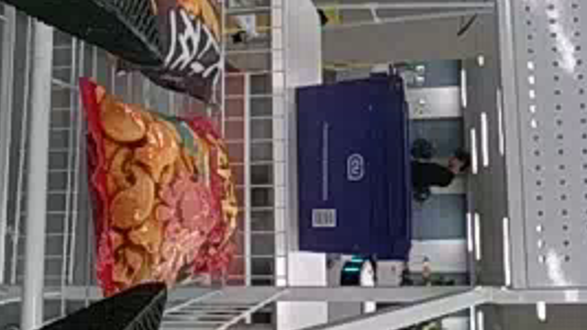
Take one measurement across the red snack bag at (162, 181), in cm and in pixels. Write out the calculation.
True size ≈ 12.8 cm
Edge pixels: (156, 113), (171, 284)
Size in the image = √((171 - 156)² + (284 - 113)²) = 172 px
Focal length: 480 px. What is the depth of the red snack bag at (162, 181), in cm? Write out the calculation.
Depth = focal length · true size / size in the image = 480 · 12.8 / 172 = 35.7 cm
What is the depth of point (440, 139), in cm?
712.6
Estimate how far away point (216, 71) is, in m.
0.472
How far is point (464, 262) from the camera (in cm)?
786.2
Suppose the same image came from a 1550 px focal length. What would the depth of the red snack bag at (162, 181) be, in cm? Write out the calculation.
Depth = focal length · true size / size in the image = 1550 · 12.8 / 172 = 115.3 cm
